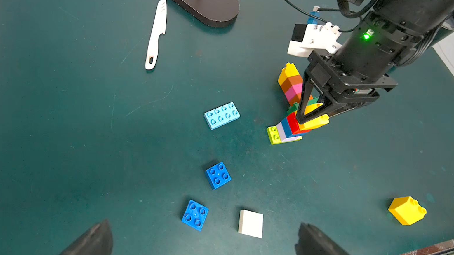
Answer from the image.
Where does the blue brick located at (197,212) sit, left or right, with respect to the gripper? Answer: Easy: left.
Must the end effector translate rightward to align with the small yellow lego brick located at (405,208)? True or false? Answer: True.
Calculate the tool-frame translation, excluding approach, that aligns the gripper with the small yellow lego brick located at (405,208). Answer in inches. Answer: It's 13.7 inches right and 7.3 inches down in the gripper's frame.
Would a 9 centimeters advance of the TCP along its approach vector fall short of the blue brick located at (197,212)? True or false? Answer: True.
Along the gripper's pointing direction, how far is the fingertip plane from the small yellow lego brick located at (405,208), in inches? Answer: Close to 7.0 inches.
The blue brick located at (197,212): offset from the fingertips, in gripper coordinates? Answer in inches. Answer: Using the gripper's own axes, the move from the fingertips to the blue brick located at (197,212) is 0.4 inches left, 6.3 inches down and 5.9 inches forward.
